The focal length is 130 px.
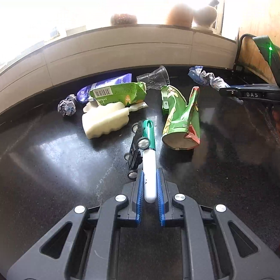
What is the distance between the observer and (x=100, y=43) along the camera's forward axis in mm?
272

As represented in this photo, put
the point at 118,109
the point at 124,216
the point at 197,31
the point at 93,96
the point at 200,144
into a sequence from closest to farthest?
the point at 124,216, the point at 200,144, the point at 118,109, the point at 93,96, the point at 197,31

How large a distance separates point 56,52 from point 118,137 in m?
0.303

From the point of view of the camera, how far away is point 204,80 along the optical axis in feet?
0.753

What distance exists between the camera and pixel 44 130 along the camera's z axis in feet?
0.806

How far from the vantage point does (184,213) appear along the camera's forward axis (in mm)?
62

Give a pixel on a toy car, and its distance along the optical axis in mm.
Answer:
(136, 149), 139 mm

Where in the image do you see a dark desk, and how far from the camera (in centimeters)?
(40, 164), 18.8 centimeters

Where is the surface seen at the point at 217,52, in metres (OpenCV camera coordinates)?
(0.278, -0.321, 0.347)

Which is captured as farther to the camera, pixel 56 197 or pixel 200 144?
pixel 200 144

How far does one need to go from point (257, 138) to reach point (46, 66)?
0.571 metres

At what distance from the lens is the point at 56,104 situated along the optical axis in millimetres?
312

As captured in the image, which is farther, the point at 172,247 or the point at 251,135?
the point at 251,135

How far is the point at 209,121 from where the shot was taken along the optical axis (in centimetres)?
24.4

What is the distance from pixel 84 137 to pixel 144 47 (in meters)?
0.293

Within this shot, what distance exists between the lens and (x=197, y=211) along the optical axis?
61 mm

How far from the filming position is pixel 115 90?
9.32 inches

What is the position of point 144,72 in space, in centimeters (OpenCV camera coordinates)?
(1.0, -19.8, 35.6)

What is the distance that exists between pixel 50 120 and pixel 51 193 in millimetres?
185
